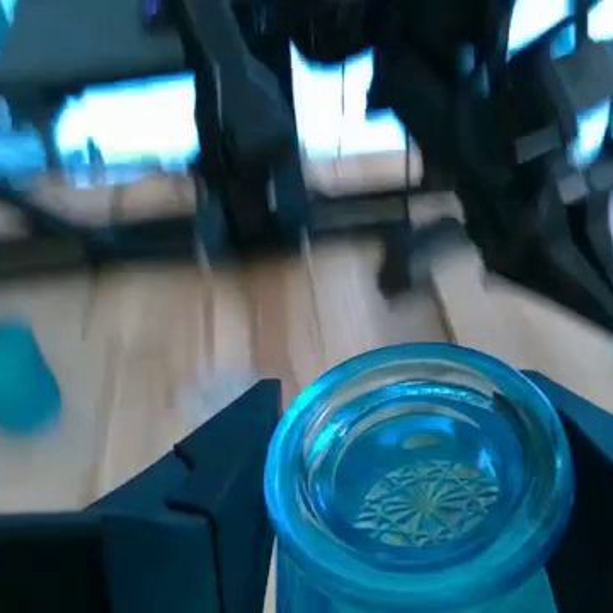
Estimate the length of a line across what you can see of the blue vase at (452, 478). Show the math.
Actual size ≈ 4.1 cm
Opposite edges: (266, 478), (571, 478)
Size in the image = 571 - 266 = 305 px
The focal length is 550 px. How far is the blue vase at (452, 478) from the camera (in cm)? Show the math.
Depth = focal length · actual size / size in the image = 550 · 4.1 / 305 = 7.4 cm
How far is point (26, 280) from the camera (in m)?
0.58
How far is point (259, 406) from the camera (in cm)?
8.9
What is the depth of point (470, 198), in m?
0.28
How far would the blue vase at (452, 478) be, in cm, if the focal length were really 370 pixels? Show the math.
Depth = focal length · actual size / size in the image = 370 · 4.1 / 305 = 5.0 cm
